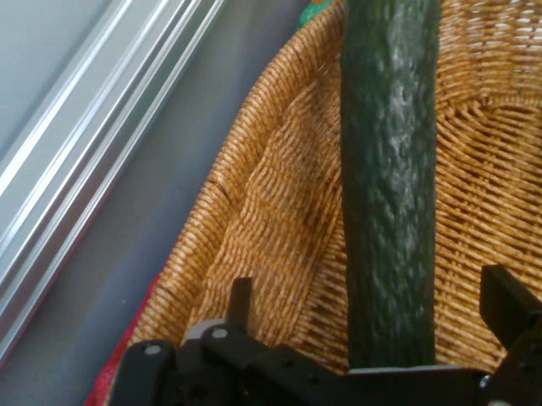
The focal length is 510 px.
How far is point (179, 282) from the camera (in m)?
0.20
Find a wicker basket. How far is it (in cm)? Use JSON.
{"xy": [264, 222], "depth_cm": 23.5}
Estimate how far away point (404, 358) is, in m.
0.18
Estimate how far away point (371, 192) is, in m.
0.19
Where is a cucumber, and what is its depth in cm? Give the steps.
Position in the image: (390, 46)
Opposite edges: (343, 183), (433, 184)
Size in the image = √((433 − 343)² + (184 − 183)²) = 90 px
Actual size ≈ 3.3 cm
Distance = focal length × actual size / size in the image = 510 × 3.3 / 90 = 18.7 cm
